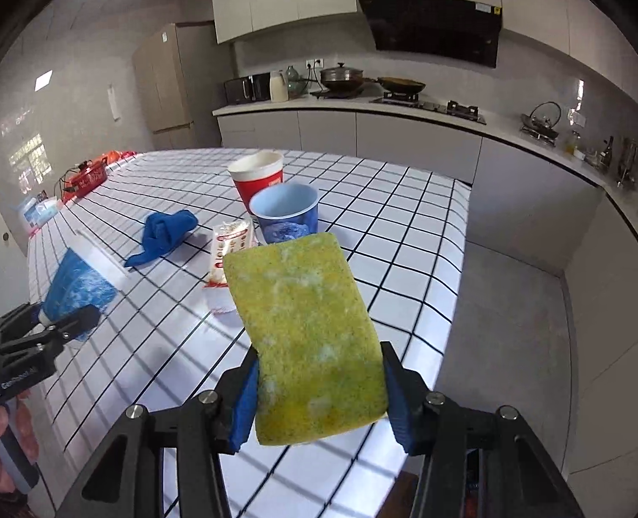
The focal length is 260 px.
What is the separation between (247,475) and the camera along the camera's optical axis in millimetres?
130

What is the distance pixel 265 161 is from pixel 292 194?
7.2 cm

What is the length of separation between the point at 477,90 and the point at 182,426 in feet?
6.935

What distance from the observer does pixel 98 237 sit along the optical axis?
15.79 inches

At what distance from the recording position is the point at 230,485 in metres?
0.123

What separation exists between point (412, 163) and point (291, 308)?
1592mm

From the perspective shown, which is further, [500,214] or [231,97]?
[231,97]

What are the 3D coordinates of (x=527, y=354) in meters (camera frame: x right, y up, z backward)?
(1.077, -0.462, -0.946)

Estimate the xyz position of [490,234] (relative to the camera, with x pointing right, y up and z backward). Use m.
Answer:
(1.136, 0.182, -1.450)

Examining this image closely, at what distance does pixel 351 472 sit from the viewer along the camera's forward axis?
5.12 inches

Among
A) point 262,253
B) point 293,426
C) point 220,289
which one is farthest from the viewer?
point 220,289

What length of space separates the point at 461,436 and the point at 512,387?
1.288 metres

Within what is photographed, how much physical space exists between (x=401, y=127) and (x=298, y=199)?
1.345 metres

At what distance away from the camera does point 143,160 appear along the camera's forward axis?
80.6 cm

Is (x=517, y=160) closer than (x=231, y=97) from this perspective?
Yes

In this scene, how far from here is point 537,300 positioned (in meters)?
1.174

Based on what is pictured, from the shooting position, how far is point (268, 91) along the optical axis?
1.766 metres

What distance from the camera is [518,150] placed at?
102.8 centimetres

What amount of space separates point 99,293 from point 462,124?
1592mm

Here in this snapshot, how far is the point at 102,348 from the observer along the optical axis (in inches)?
8.24

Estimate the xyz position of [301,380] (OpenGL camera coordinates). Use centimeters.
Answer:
(-0.7, -5.0, -9.8)

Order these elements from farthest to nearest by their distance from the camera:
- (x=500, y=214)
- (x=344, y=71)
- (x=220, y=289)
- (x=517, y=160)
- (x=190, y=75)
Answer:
(x=190, y=75), (x=344, y=71), (x=500, y=214), (x=517, y=160), (x=220, y=289)

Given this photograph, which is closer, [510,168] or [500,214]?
[510,168]
